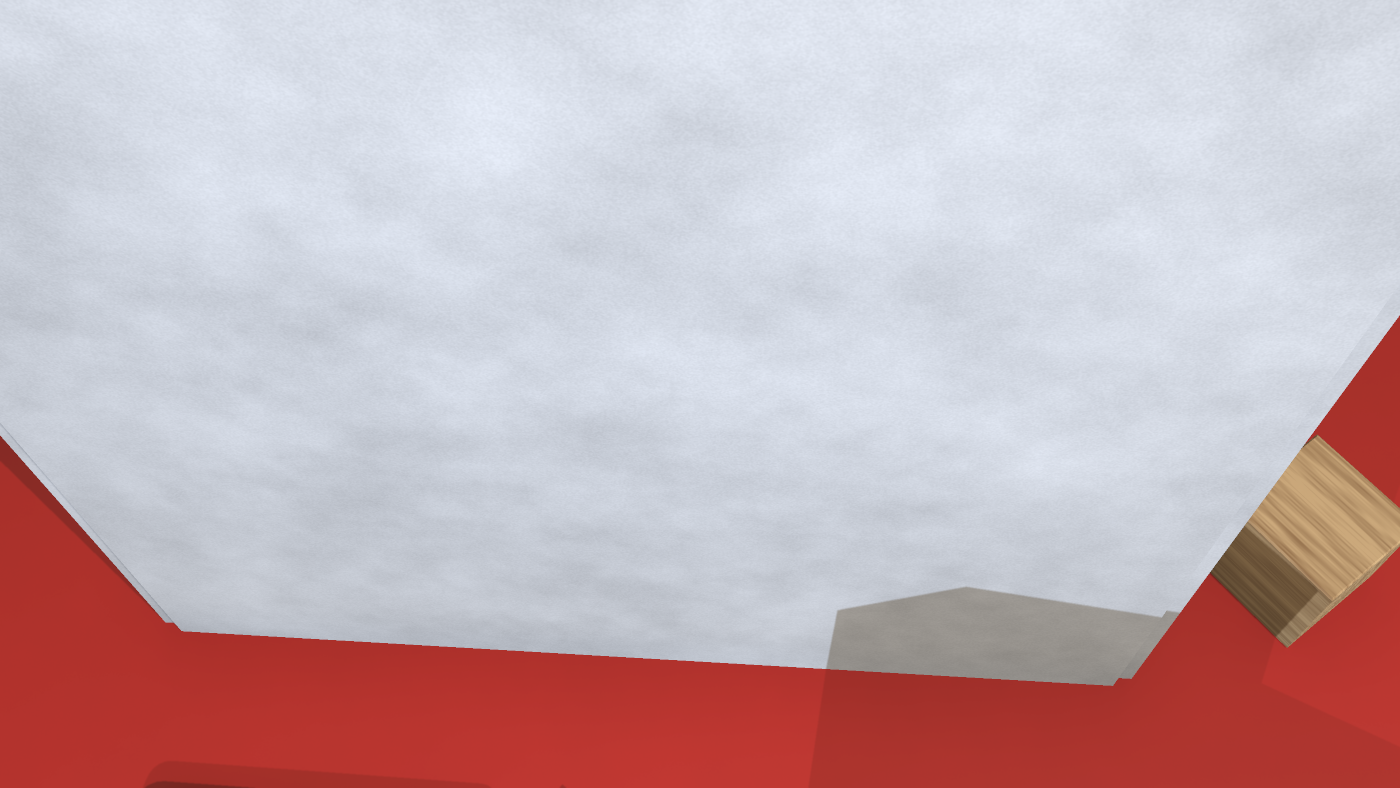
what is distance of the block at pixel (x=1309, y=542) to the camera
(Unit: centimeters) Leave out the unit.
57.3

Distance from camera: which is greater, the spot at (x=553, y=754) or the spot at (x=121, y=411)?
spot at (x=553, y=754)

Depth of the spot at (x=285, y=560) from the viewer (centimeters)? Leave out the unit.
54.0

So how far away from us is the spot at (x=1380, y=521) in this picture (centimeters)? Leave out the unit.
57.8

Depth reading at the spot at (x=1355, y=399) (centimeters)? Leave out the unit.
66.6

Which is the far one, the spot at (x=719, y=637) or the spot at (x=317, y=385)?
spot at (x=719, y=637)

